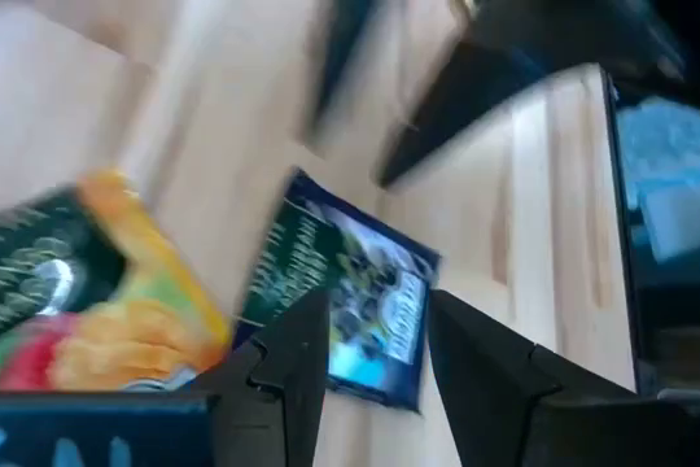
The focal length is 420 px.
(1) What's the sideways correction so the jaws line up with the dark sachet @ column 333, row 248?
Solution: Close to 1.5 centimeters left.
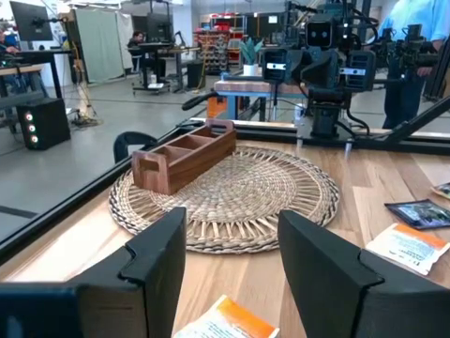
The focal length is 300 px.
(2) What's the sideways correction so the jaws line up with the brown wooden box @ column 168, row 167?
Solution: Close to 7.8 centimeters left.
